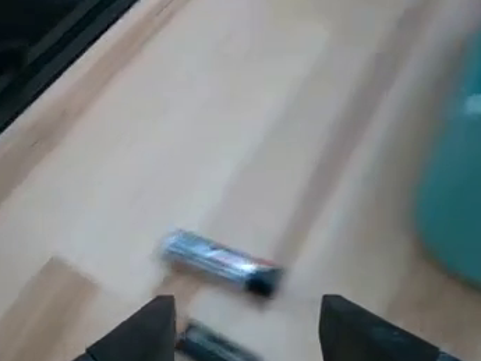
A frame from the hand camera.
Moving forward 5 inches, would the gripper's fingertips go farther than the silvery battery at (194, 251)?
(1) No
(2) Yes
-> 2
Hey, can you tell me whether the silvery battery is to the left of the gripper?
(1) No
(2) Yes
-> 2
